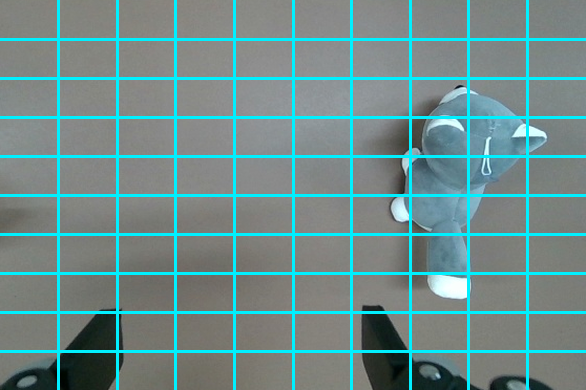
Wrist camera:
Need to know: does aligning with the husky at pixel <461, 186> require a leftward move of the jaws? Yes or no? no
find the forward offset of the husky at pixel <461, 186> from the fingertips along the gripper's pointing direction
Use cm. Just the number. 34.0
